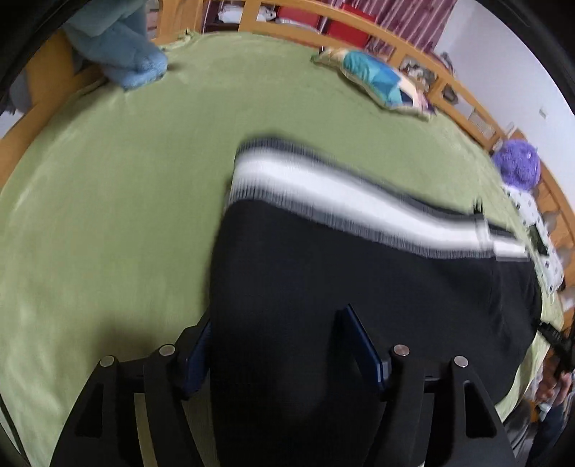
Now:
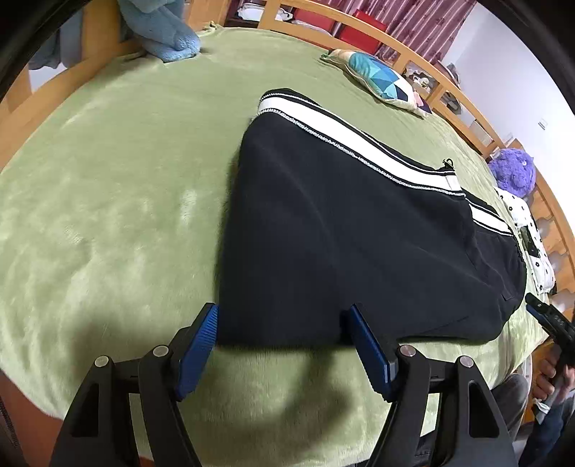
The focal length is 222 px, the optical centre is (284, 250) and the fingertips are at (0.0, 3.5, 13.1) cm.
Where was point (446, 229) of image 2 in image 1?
[471, 297]
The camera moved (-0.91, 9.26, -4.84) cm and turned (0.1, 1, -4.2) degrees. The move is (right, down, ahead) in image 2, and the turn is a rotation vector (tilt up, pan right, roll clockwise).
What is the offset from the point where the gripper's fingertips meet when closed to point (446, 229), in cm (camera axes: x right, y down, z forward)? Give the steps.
Same point in image 1: (471, 297)
Lens distortion: too large to triangulate
Depth ≈ 20.8 cm
Right of the camera ≈ 19.0 cm
Down from the camera ≈ -2.5 cm
From the fingertips = (right, down, depth) - fingertips = (19.0, -2.5, 20.8) - (0.0, 3.5, 13.1) = (19.0, -6.0, 7.7) cm
Between the fingers? no
